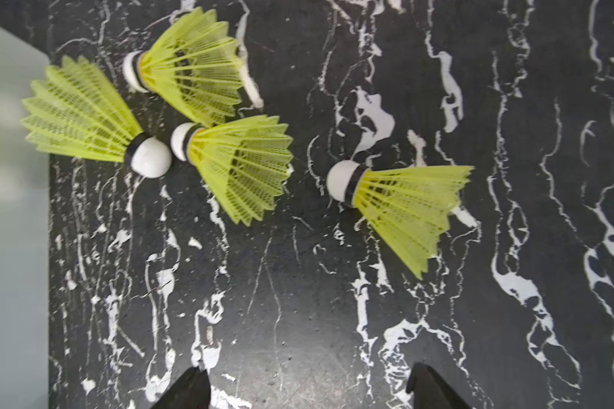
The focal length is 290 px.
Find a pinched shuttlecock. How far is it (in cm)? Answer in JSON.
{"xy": [406, 199], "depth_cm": 15.7}
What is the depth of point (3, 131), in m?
0.21
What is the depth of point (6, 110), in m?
0.21
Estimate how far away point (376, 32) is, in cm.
20.6
